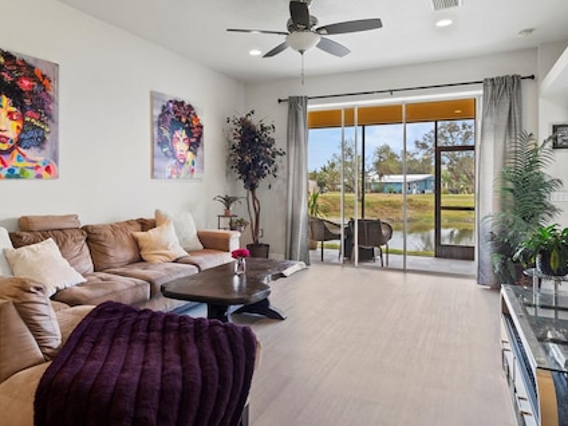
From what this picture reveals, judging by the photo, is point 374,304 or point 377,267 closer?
point 374,304

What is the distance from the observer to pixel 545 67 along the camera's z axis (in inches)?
226

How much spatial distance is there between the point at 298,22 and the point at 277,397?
3169 millimetres

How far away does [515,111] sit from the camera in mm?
5848

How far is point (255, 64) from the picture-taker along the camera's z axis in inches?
250

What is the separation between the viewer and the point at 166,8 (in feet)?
14.0

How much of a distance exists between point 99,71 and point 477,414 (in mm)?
4378

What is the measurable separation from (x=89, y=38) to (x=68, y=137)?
1053mm

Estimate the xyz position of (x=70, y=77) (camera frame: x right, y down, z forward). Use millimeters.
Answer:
(-2048, -1300, 4084)

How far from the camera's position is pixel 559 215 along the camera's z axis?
18.4 ft

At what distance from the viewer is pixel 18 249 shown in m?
3.09

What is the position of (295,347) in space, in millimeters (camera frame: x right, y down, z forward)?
(80, 1050, 3410)

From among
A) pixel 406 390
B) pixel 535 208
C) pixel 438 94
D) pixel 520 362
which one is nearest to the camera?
pixel 520 362

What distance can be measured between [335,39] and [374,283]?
119 inches

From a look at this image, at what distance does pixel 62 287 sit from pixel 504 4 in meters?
4.65

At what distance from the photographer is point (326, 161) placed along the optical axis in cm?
725

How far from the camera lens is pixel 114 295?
3216mm

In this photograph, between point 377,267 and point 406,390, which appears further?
point 377,267

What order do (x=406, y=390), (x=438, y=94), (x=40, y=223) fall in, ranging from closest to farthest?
(x=406, y=390)
(x=40, y=223)
(x=438, y=94)

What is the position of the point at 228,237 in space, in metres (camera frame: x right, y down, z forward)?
(-0.68, 0.30, 5.26)

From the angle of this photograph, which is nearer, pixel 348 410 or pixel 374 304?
pixel 348 410

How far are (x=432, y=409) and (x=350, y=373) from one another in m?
0.58

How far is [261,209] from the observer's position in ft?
24.1
